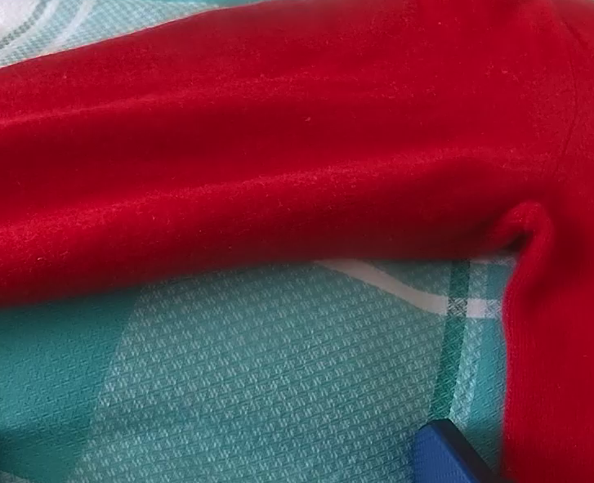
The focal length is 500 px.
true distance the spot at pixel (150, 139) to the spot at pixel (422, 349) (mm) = 86
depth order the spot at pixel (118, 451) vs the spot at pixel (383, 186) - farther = spot at pixel (383, 186)
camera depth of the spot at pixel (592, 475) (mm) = 89
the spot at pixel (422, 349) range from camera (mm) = 109
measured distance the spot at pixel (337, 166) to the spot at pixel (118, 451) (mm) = 86
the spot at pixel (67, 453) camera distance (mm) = 84
